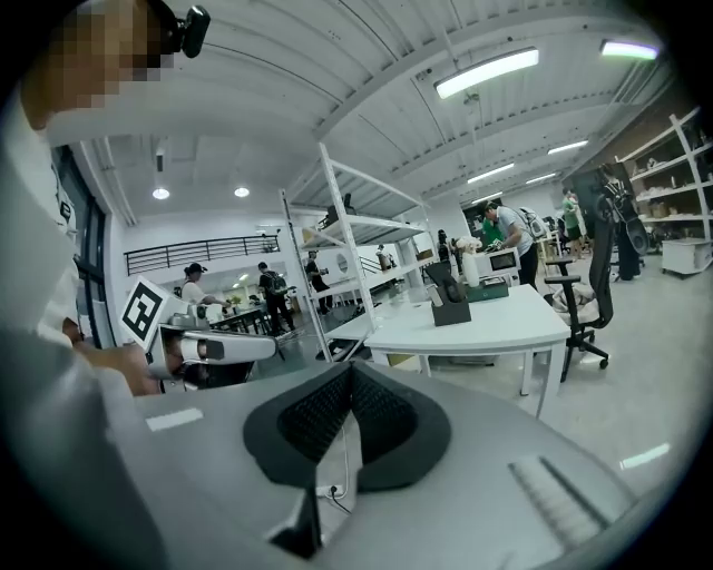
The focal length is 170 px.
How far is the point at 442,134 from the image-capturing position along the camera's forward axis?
2077 millimetres

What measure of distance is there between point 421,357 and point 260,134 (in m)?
2.849

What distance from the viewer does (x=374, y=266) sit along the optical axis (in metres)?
5.776

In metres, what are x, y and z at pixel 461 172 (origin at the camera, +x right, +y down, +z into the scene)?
(2.797, -2.774, 3.492)

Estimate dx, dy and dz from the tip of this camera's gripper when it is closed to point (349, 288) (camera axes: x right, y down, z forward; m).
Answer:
(-0.020, 0.008, 0.941)

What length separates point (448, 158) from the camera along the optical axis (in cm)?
284.8

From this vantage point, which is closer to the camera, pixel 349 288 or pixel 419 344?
pixel 419 344

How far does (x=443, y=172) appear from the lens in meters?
3.424

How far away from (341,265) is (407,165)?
125.66 inches

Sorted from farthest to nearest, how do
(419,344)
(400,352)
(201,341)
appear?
(400,352) > (419,344) > (201,341)

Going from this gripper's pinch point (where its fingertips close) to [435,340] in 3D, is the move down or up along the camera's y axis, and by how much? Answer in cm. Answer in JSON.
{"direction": "down", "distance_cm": 18.6}

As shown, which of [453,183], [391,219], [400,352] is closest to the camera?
[400,352]

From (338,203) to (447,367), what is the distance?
1652 mm

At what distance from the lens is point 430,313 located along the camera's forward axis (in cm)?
89.9

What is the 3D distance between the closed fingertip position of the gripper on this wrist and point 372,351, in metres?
0.770

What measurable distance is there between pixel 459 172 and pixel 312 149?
3720mm

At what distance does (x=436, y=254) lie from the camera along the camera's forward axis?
7.770 ft

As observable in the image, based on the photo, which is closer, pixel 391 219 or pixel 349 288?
pixel 349 288

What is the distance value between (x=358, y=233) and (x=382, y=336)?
1005mm

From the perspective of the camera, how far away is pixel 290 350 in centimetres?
242.1

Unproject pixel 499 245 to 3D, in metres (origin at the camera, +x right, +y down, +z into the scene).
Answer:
(1.655, -0.382, 1.544)

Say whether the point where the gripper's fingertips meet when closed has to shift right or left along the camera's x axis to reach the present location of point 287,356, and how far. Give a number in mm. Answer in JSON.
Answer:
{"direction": "left", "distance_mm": 923}

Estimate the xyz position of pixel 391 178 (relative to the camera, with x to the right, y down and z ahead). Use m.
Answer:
(0.776, -2.057, 3.113)

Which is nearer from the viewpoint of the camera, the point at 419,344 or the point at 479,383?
the point at 419,344

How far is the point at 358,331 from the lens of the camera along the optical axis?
1.253m

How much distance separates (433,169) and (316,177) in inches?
137.65

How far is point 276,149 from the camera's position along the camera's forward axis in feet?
6.033
